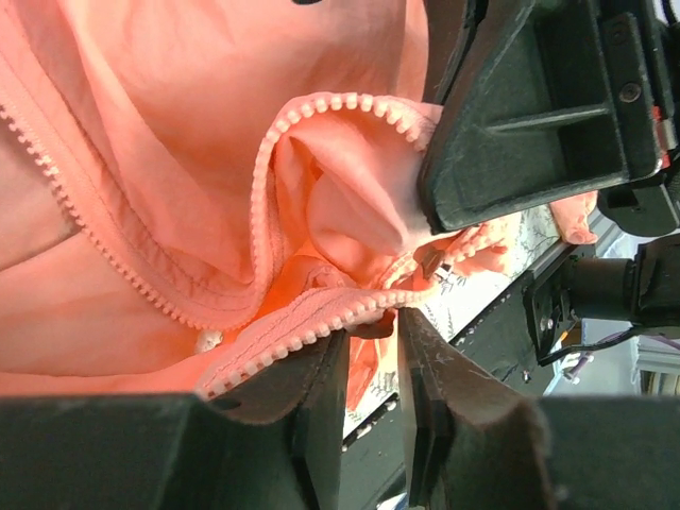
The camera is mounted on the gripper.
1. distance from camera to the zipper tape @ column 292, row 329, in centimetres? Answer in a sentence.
Its depth is about 10.8 cm.
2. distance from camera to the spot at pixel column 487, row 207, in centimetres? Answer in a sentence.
Its depth is about 11.2 cm.
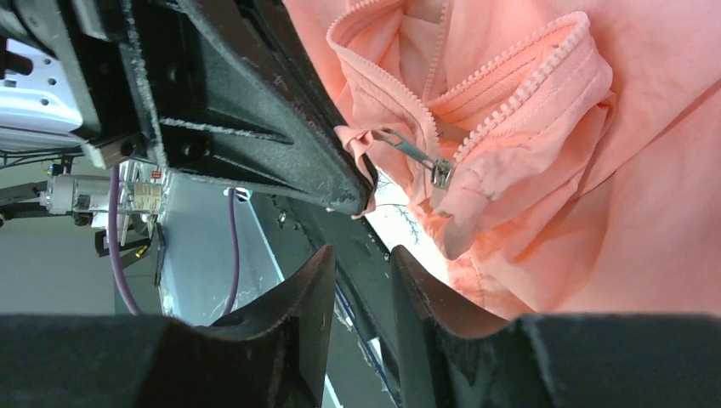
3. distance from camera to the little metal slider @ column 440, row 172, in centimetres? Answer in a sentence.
Its depth is about 13.6 cm.
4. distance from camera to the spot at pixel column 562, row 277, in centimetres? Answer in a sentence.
Its depth is about 14.7 cm.
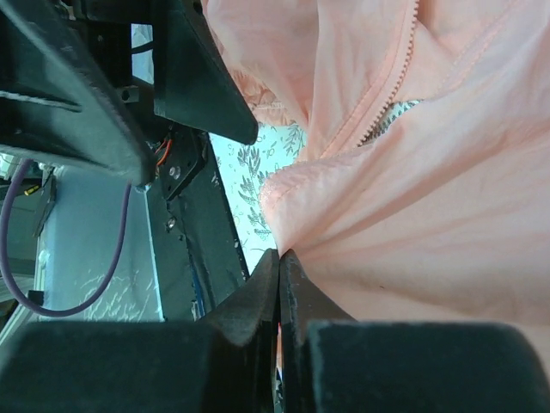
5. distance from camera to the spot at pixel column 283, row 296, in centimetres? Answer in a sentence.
Its depth is about 9.6 cm.
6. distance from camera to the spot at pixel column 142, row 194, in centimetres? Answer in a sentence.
Its depth is about 46.4 cm.
